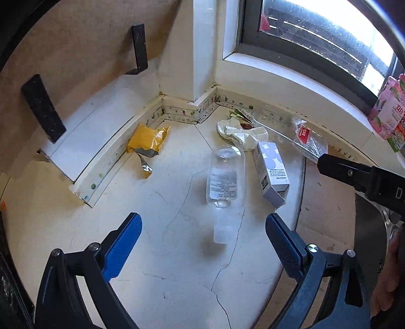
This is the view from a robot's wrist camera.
| nearer item, the white counter at x=177, y=265 vs the yellow wrapper at x=146, y=141 | The white counter. |
| lens-to-red label at x=303, y=133 distance | 27.8 cm. |
| depth to the spot at pixel x=106, y=262 | 5.9 cm. |
| true distance the white counter at x=177, y=265 to the spot at pixel x=106, y=262 | 14.5 cm. |
| less depth (the spot at pixel x=148, y=133 vs the spot at pixel x=123, y=257) | The spot at pixel x=123, y=257. |
| range to the spot at pixel x=80, y=102 | 13.4 cm. |
